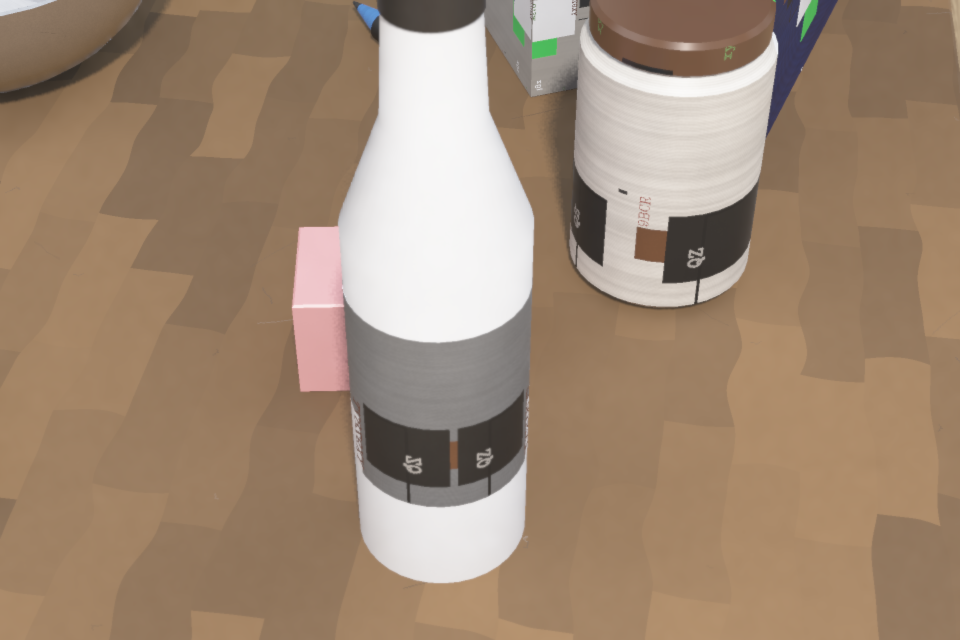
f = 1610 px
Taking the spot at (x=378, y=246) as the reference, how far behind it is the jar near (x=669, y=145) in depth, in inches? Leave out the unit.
5
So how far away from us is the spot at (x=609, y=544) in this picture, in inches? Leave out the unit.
23
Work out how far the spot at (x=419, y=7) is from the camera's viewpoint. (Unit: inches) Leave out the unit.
17
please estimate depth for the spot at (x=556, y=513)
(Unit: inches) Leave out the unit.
23
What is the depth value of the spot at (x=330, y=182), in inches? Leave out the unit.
29
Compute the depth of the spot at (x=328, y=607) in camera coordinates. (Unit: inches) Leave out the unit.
22
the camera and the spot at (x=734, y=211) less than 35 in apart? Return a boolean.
true
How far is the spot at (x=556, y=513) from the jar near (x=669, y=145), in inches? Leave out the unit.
6
